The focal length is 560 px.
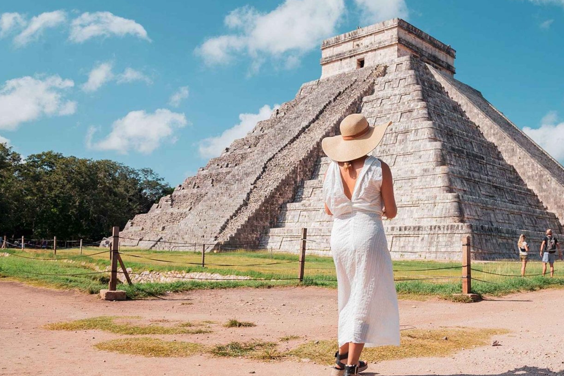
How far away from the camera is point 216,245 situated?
2196cm

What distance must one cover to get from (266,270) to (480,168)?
12.2 meters

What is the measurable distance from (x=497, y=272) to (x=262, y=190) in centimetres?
1219

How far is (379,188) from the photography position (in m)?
4.59

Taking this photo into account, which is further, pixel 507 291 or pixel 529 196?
pixel 529 196

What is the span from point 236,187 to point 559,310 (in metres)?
18.9

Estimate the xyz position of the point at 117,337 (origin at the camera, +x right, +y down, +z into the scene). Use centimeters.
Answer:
(-186, 169, 645)

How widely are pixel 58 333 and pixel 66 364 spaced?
1775 mm

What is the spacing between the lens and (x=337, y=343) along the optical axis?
601 cm

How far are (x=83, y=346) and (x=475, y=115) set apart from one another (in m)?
25.4

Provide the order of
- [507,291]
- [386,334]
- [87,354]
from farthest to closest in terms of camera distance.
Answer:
[507,291] → [87,354] → [386,334]

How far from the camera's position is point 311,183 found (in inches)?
970

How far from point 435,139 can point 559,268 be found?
6.68m

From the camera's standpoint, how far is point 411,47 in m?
31.5

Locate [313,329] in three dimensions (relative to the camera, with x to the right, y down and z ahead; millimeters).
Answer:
(404, 1780, 7131)

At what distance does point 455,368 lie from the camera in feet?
16.0

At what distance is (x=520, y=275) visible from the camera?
1389 cm

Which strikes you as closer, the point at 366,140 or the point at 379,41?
the point at 366,140

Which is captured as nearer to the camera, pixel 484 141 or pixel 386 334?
pixel 386 334

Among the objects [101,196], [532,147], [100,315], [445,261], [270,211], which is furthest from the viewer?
[101,196]

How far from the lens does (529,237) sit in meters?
20.4

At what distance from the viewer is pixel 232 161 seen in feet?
102

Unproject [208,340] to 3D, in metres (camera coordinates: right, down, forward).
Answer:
(-0.81, 1.69, 6.30)
